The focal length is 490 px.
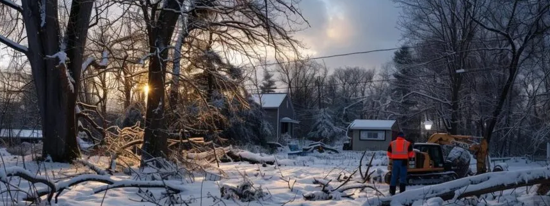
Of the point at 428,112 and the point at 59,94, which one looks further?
the point at 428,112

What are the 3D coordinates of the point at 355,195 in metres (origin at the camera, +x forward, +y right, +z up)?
(10.09, 1.64, -1.90)

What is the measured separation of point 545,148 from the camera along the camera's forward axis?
27.1 meters

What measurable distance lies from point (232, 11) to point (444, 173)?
7.25 meters

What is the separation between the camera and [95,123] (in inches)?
610

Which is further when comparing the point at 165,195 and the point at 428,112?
the point at 428,112

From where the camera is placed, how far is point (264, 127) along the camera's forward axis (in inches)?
1226

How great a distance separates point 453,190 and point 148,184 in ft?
15.7

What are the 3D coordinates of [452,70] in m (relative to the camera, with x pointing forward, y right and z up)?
(26.09, 9.47, 1.72)

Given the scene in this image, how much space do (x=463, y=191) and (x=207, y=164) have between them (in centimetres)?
766

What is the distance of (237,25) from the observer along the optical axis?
522 inches

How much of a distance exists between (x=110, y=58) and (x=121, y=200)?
7132 mm

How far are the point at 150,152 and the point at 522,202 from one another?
923cm

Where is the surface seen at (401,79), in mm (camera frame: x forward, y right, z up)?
(29675, 7655, 1449)

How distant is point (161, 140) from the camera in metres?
13.4

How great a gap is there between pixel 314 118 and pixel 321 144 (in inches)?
665

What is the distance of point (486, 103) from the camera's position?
2637 cm

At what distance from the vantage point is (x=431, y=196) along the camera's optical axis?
791 centimetres

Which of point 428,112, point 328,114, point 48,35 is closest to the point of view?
point 48,35

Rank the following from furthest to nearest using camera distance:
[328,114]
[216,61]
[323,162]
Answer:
[328,114] → [323,162] → [216,61]

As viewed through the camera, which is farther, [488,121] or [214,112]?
[488,121]

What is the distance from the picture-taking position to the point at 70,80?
42.6 feet

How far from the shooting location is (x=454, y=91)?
26.0 m
